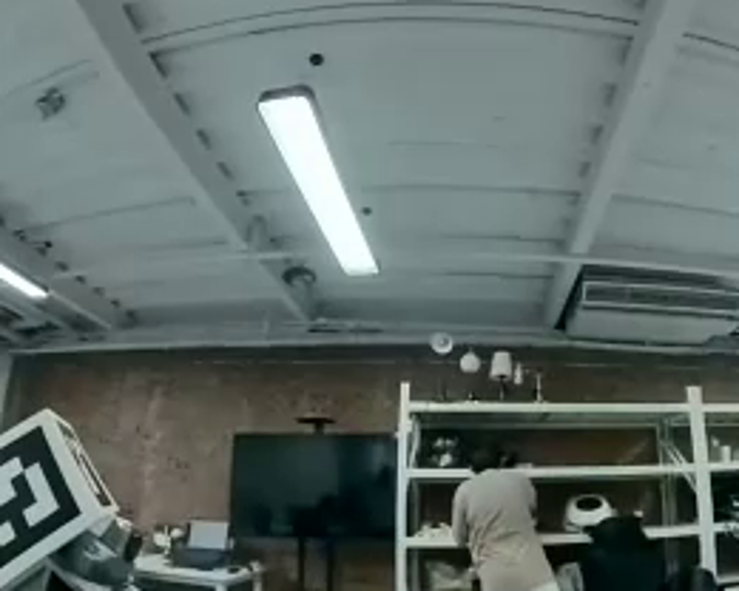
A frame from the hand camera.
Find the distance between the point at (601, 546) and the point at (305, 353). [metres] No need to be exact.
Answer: 2.7
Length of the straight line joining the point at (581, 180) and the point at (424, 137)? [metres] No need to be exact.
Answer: 0.8
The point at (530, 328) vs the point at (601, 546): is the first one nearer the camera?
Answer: no
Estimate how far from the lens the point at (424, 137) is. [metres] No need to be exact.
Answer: 2.1
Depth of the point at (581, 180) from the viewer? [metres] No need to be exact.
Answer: 2.1
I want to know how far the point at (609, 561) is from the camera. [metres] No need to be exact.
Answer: 1.6
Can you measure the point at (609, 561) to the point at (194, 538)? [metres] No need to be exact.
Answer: 2.8
